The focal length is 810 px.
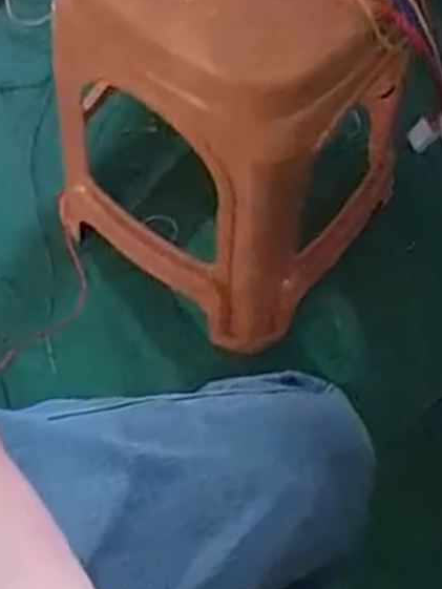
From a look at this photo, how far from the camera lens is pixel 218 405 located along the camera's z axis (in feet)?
1.520

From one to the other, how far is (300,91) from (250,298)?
0.291 meters

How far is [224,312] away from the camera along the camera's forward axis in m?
0.912

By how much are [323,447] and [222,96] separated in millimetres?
328

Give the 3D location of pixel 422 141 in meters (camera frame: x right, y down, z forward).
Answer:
(0.187, -0.143, 0.754)

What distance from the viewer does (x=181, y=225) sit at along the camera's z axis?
1091mm

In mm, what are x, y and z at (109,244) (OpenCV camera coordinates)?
(-138, -62, 993)

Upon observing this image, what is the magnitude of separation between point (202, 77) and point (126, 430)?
1.100ft

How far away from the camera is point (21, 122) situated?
110.4 cm

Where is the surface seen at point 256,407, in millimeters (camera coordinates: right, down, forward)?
(20, 65, 467)

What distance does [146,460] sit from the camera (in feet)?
1.392

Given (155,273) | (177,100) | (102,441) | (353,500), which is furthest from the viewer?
(155,273)

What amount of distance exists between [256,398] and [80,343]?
621 mm

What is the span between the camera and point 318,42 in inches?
25.91

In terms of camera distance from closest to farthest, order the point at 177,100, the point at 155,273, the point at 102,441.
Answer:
the point at 102,441, the point at 177,100, the point at 155,273

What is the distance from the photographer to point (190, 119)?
68.7cm

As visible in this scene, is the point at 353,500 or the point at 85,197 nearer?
the point at 353,500

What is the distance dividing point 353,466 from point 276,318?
0.449 meters

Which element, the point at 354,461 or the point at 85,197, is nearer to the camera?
the point at 354,461

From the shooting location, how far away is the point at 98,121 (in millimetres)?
1015

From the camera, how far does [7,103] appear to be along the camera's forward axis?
111.0cm

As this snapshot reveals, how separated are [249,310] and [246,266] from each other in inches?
2.96
